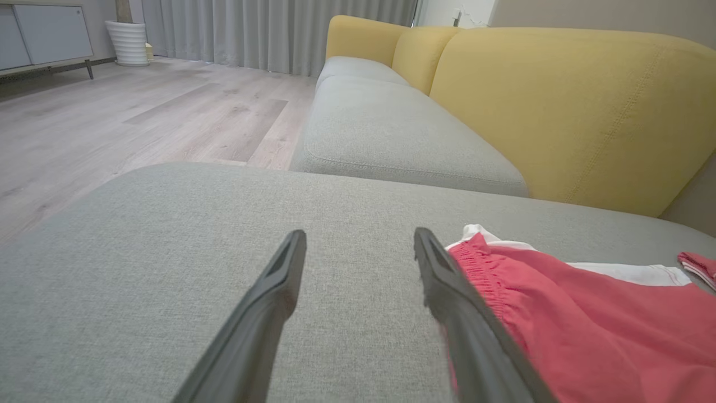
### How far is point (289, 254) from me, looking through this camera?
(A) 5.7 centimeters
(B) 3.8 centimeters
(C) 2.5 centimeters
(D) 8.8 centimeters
D

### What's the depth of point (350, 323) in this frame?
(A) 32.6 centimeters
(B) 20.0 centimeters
B

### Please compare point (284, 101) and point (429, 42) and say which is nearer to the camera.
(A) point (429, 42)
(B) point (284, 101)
A

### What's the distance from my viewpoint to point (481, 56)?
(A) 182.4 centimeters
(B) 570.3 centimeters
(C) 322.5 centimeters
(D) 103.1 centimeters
D

